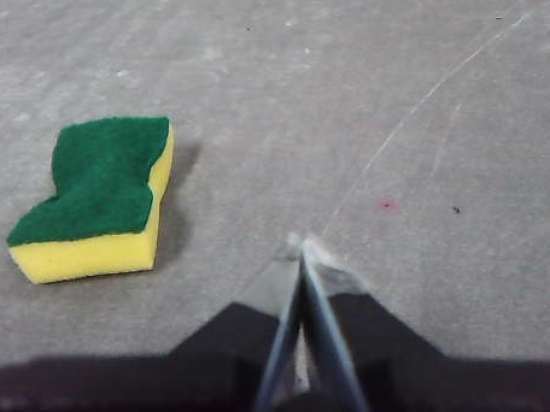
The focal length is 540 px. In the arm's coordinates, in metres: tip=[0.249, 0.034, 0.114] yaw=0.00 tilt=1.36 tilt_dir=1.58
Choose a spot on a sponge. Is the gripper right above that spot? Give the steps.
Sponge: pixel (95, 228)
Going straight down, the gripper lands: below the image
Offset right in the image ≈ -0.101 m
Offset up in the image ≈ 0.097 m
Image right, in the arm's axes = (cos(yaw), sin(yaw)) = (cos(0.00), sin(0.00)) = (1.000, 0.000)
Image up, in the arm's axes = (-sin(yaw), cos(yaw)) = (0.000, 1.000)
Move = offset right × image right + offset up × image up = -0.101 × (1.000, 0.000) + 0.097 × (0.000, 1.000) = (-0.101, 0.097) m
Target = tip + move = (0.249, 0.034) + (-0.101, 0.097) = (0.148, 0.131) m
Distance to move = √((-0.101)² + 0.097²) = 0.140 m
Lined up (within 0.02 m)? 0.140 ≥ 0.02, so no
